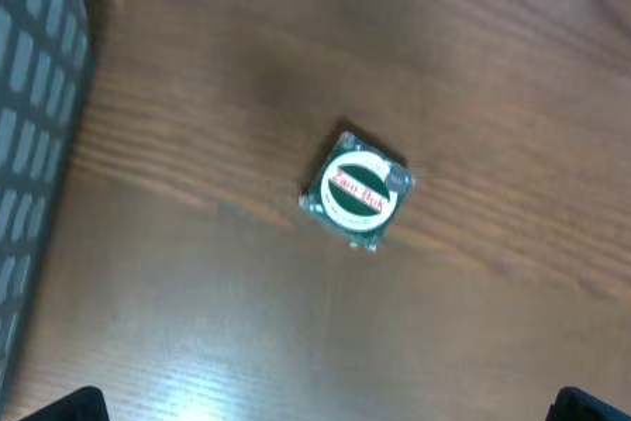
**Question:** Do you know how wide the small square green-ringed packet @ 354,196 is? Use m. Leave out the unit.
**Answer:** 0.061

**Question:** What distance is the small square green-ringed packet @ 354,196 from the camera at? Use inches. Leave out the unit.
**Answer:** 12.8

